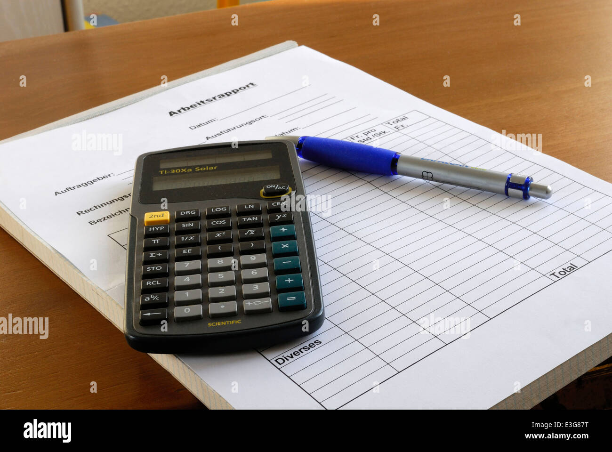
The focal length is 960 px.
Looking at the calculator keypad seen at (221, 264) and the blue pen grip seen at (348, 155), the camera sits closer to the calculator keypad.
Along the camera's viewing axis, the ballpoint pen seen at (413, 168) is 20 inches out.
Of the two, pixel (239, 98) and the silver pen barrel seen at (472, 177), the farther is pixel (239, 98).
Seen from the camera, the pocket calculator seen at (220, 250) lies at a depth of 17 inches.
